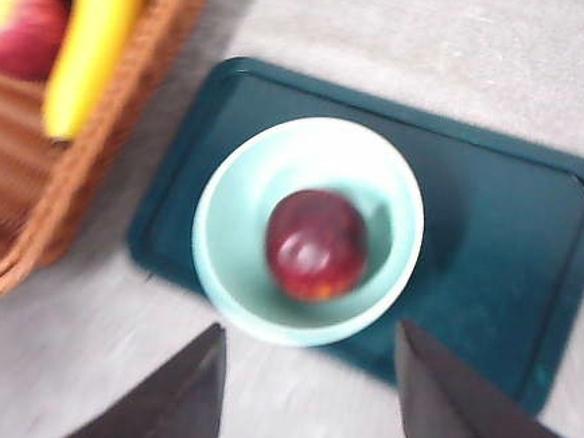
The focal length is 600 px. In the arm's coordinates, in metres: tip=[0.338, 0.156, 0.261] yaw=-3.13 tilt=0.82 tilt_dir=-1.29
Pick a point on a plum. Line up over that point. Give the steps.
Plum: pixel (318, 243)
Spot straight below the gripper: (419, 417)
Gap right in the image ~ -0.038 m
Gap up in the image ~ 0.078 m
Image right, in the arm's axes = (cos(yaw), sin(yaw)) = (cos(-3.13), sin(-3.13)) = (-1.000, -0.012)
Image up, in the arm's axes = (-sin(yaw), cos(yaw)) = (0.012, -1.000)
Move = gap right * image right + gap up * image up = -0.038 * (-1.000, -0.012) + 0.078 * (0.012, -1.000) = (0.039, -0.078) m
Target = tip + move = (0.338, 0.156) + (0.039, -0.078) = (0.377, 0.078) m
Length of the move = sqrt(0.039**2 + (-0.078)**2) = 0.087 m
Lined up to begin with (within 0.02 m)? 0.087 >= 0.02, so no
